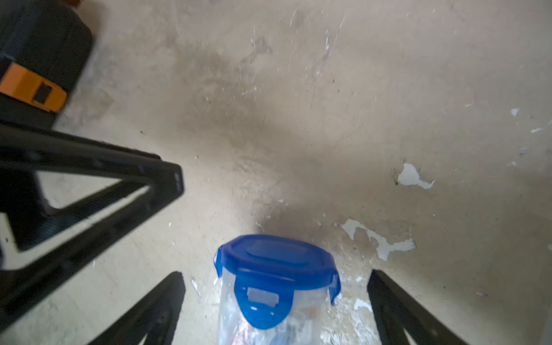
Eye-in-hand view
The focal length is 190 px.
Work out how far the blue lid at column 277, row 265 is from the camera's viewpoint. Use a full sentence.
The blue lid at column 277, row 265 sits 11.6cm from the camera.

